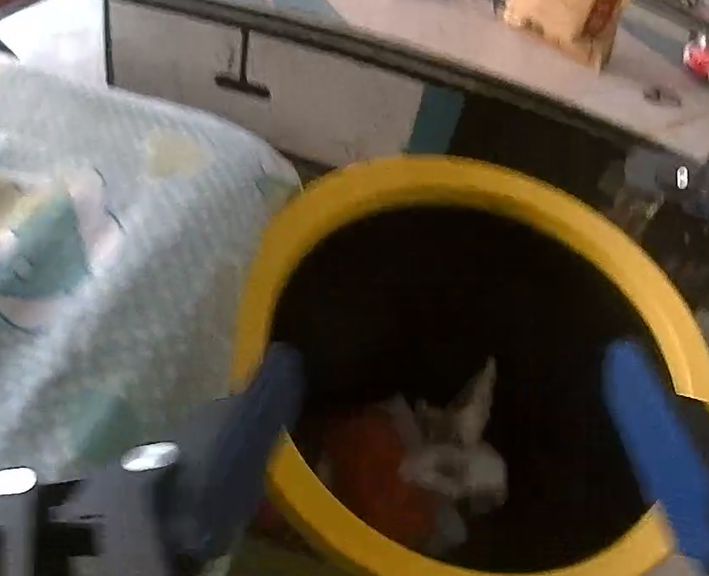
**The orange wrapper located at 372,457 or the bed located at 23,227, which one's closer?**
the bed

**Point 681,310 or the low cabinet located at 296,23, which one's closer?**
point 681,310

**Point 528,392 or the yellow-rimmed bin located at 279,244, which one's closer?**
the yellow-rimmed bin located at 279,244

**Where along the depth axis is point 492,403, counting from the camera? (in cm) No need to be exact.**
42 cm

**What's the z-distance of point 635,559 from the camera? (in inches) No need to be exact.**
7 in

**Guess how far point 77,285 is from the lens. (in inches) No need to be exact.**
6 in

